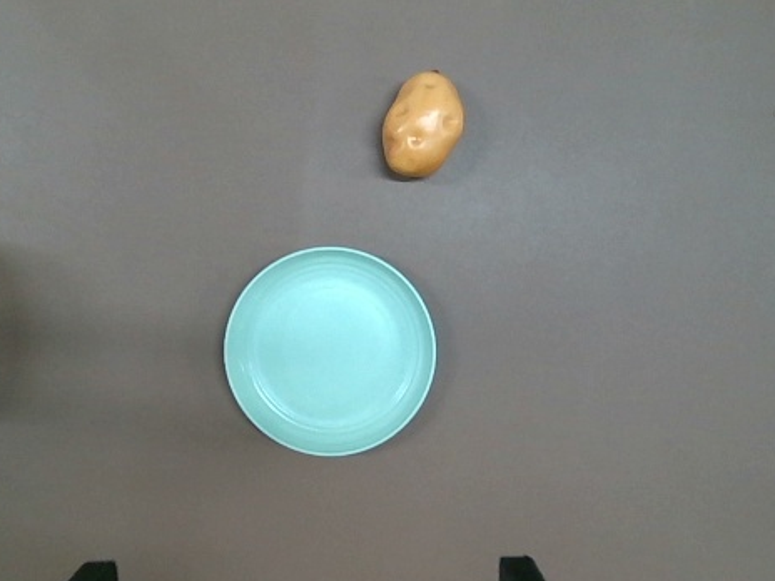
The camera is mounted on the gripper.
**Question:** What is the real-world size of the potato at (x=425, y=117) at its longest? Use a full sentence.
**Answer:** The maximum extent of the potato at (x=425, y=117) is roughly 0.090 meters.

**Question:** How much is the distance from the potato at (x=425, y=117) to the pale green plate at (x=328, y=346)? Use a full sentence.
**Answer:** A straight line from the potato at (x=425, y=117) to the pale green plate at (x=328, y=346) would be 0.225 meters long.

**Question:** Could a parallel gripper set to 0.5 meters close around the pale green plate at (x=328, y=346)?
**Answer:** yep

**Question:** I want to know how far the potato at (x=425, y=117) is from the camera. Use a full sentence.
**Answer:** The range from the camera to the potato at (x=425, y=117) is 0.550 meters.

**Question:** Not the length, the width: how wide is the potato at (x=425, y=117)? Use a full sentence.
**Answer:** The estimated width of the potato at (x=425, y=117) is 0.064 meters.

